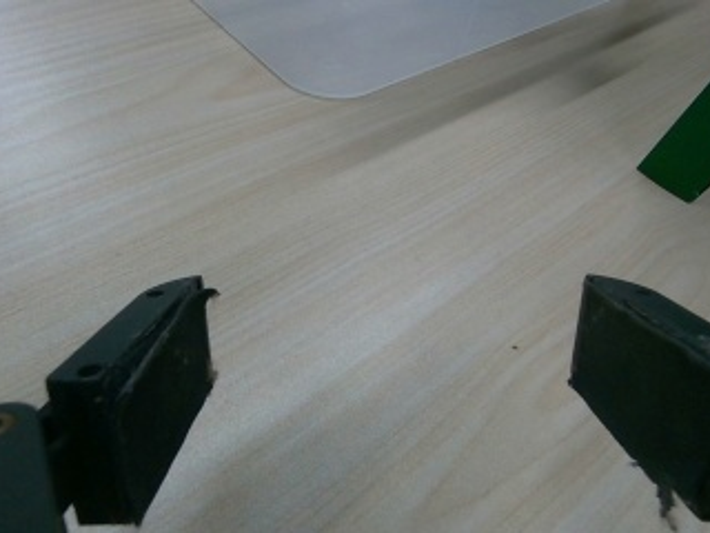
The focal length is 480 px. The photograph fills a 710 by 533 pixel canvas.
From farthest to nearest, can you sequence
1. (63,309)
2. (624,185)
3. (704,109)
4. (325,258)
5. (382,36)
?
(382,36) > (624,185) > (704,109) > (325,258) > (63,309)

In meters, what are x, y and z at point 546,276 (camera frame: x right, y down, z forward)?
(0.072, 0.004, 0.181)

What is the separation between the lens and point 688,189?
21.7 centimetres

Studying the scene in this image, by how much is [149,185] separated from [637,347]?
6.42 inches

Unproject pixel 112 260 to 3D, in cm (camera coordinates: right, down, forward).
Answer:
(-7.9, -0.2, 15.6)

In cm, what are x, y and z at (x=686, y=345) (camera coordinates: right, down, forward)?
(4.9, 1.2, 7.0)

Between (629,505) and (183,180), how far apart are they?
17.9 cm

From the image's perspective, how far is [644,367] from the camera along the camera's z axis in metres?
0.078

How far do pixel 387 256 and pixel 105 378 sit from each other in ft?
0.404

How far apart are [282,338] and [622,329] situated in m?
0.096

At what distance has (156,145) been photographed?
0.190 meters

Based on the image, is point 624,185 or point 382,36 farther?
point 382,36

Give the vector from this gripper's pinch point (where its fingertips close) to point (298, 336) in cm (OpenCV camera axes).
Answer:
(-2.7, 1.4, 3.7)

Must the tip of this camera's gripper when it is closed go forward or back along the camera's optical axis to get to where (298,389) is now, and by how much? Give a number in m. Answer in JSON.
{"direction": "forward", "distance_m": 0.027}

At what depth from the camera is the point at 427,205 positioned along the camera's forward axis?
0.193 metres

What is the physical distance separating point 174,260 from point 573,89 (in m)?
0.229

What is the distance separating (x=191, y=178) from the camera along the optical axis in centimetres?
18.3

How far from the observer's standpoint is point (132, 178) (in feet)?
0.585

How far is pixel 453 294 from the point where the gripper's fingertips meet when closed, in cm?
6.1

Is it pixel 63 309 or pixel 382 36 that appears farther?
pixel 382 36

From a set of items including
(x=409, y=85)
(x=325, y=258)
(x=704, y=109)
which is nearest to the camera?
(x=325, y=258)

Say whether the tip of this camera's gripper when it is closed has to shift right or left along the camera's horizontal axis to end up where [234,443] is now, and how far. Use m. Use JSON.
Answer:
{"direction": "left", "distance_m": 0.042}

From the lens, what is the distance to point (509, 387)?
15.1cm

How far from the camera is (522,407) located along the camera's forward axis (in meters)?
0.148

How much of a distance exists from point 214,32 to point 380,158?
0.384 ft

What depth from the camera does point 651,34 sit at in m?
0.320

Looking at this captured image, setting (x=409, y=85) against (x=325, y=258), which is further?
(x=409, y=85)
